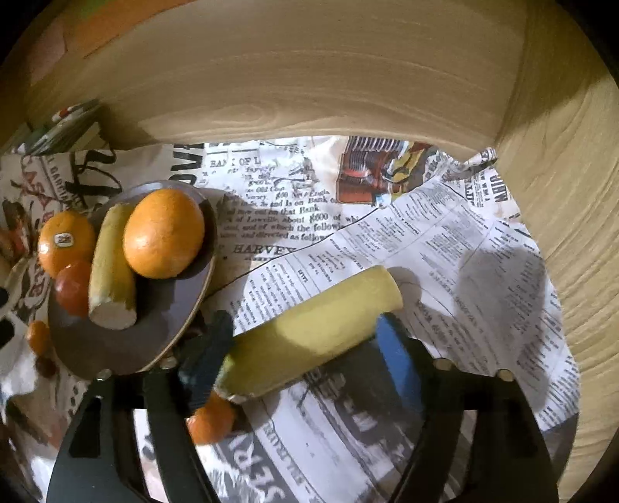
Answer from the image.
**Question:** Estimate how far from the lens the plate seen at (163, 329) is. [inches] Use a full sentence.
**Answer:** The distance from the camera to the plate seen at (163, 329) is 4.9 in.

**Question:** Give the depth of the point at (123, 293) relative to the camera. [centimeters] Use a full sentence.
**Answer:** The camera is separated from the point at (123, 293) by 12.2 cm.

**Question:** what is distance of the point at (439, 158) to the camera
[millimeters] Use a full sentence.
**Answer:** From where the picture was taken, the point at (439, 158) is about 218 mm away.

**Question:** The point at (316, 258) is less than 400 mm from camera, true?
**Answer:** Yes

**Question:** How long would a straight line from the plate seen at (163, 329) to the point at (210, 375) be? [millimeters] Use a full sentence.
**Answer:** The real-world distance between the plate seen at (163, 329) and the point at (210, 375) is approximately 68 mm.

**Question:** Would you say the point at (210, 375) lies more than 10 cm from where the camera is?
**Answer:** No

